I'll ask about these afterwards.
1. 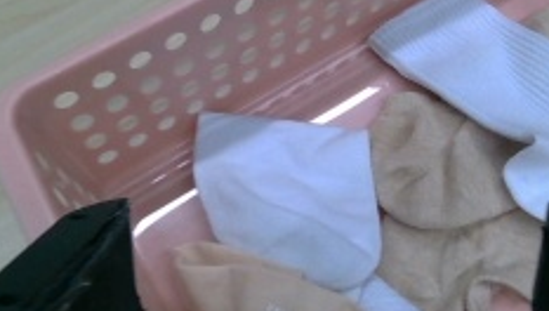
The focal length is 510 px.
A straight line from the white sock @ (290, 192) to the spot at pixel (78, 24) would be 6.0 in long.
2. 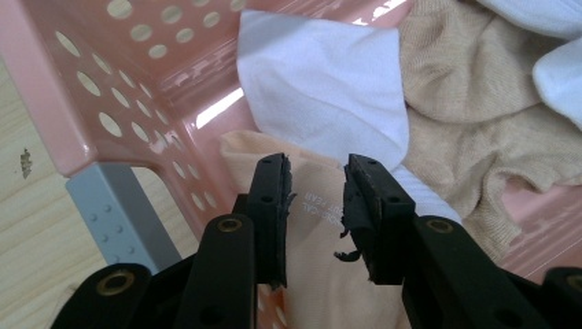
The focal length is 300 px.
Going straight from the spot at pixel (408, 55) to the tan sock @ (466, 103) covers 1.5 in.
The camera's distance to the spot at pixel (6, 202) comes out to 6.3 in.
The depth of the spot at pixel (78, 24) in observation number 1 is 11.3 in.
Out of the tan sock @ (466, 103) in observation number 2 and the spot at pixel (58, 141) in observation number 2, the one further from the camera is the tan sock @ (466, 103) in observation number 2.
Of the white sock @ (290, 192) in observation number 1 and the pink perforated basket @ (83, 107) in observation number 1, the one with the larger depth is the white sock.
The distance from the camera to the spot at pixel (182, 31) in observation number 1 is 7.7 in.
